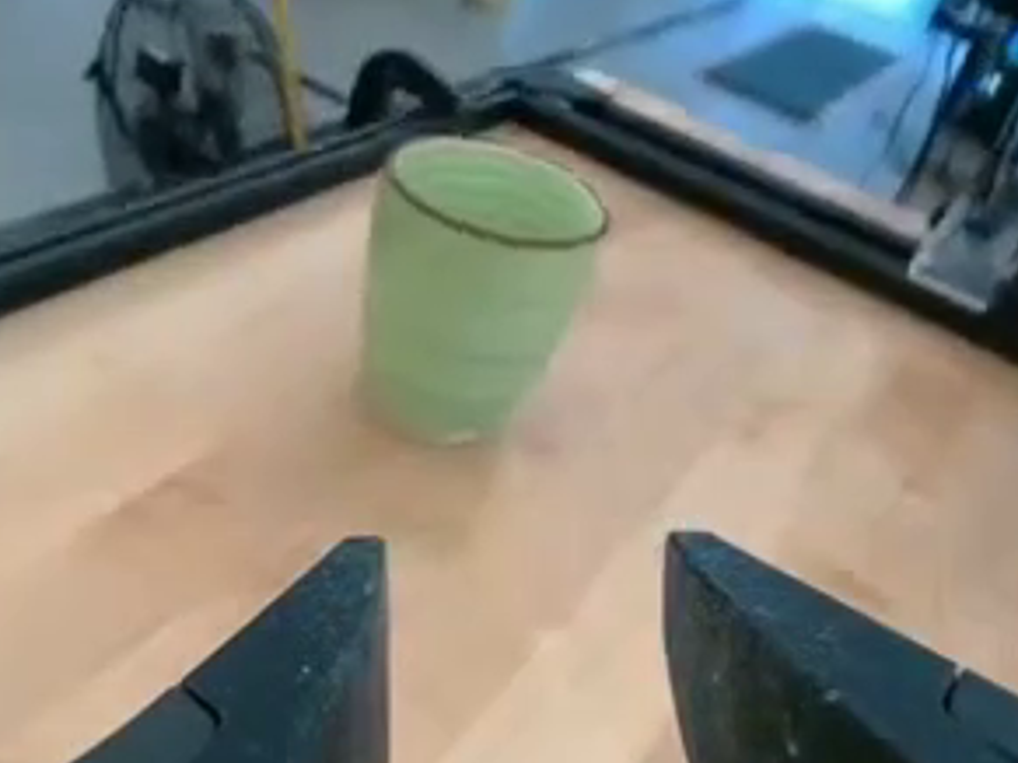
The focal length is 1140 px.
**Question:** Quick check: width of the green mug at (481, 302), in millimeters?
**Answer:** about 77 mm

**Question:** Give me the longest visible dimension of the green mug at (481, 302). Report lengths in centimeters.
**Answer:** about 12.5 cm

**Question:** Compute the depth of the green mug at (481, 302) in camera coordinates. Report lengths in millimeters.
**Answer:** about 413 mm

